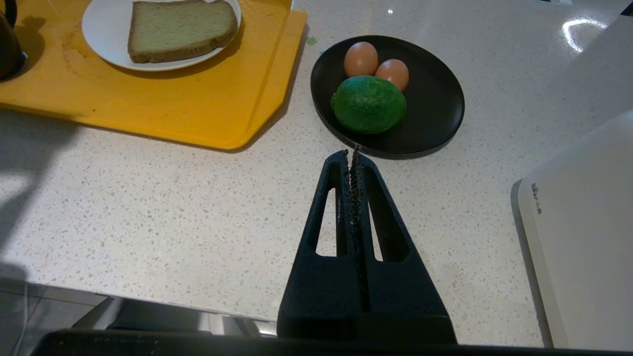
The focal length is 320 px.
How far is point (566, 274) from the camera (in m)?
0.278
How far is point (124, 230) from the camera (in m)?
0.314
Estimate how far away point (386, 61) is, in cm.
40.3
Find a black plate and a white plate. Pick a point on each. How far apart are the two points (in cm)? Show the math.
Black plate: pixel (440, 104), depth ≈ 41.8 cm
White plate: pixel (101, 30), depth ≈ 41.2 cm
Offset in the image plane ≈ 45.4 cm
Depth offset = 41.8 - 41.2 = 0.6 cm
Total distance = sqrt(offset in the image plane^2 + depth offset^2) = sqrt(45.4^2 + 0.6^2) = 45.4 cm
